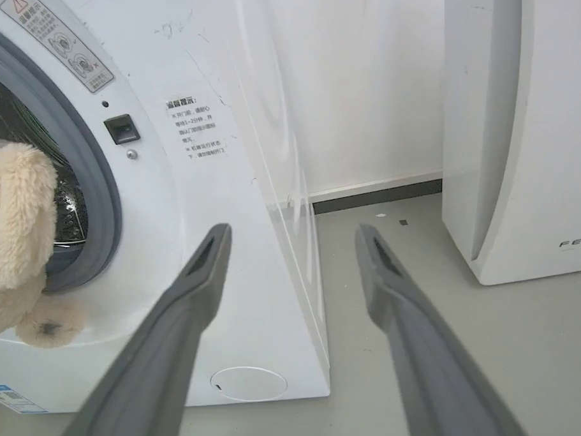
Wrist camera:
distance from camera to the surface at 101,137 (centimeters):
26.5
distance from camera to the surface at 566,113 (centimeters):
37.8
distance from camera to the surface at 76,389 (centimeters):
50.2
distance from camera to the surface at 344,422 (centimeters):
48.3
